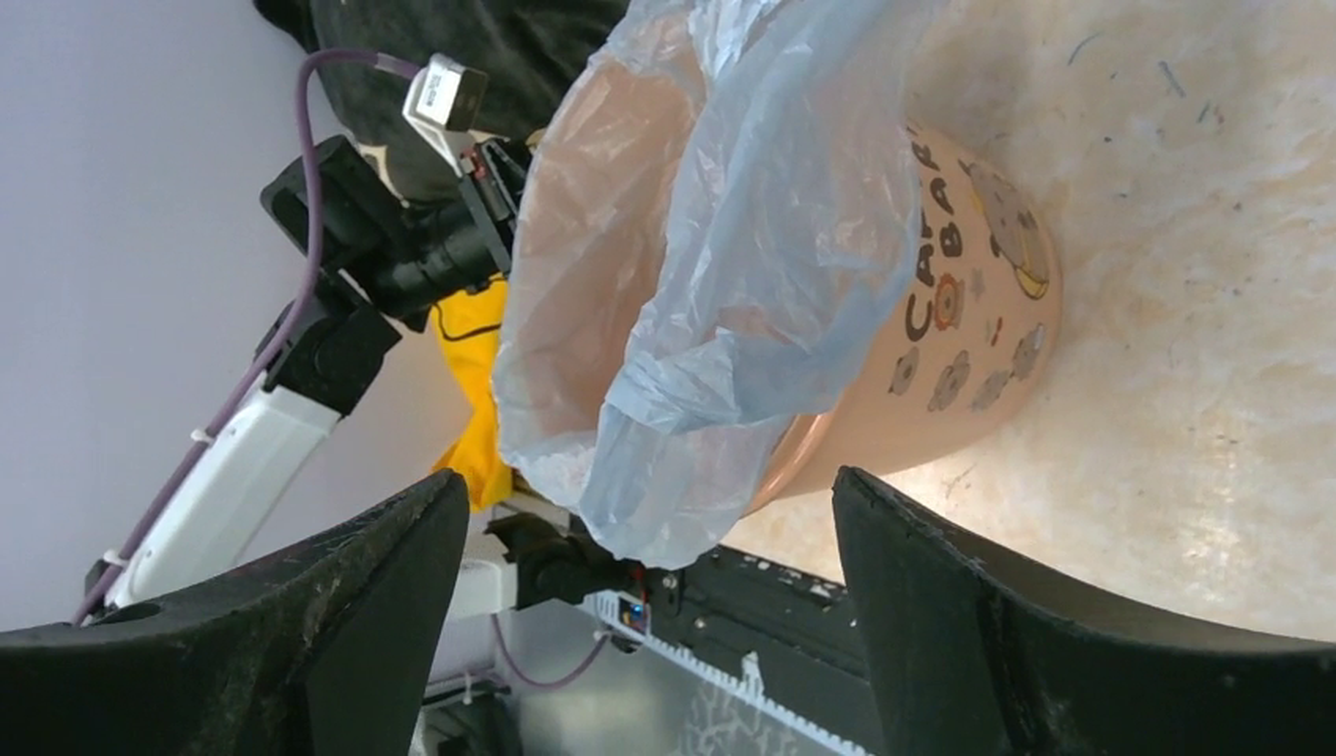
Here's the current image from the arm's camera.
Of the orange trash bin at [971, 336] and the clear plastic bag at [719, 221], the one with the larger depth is the orange trash bin.
